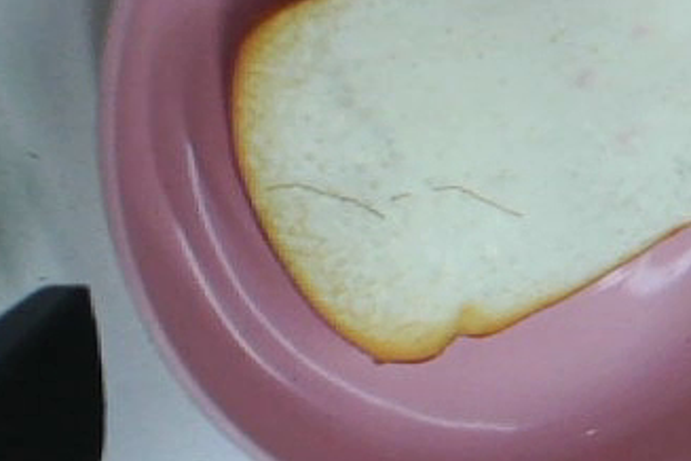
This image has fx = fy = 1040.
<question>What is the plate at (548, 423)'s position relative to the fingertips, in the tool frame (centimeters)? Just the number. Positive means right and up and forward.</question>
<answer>3.6, -12.0, 13.6</answer>
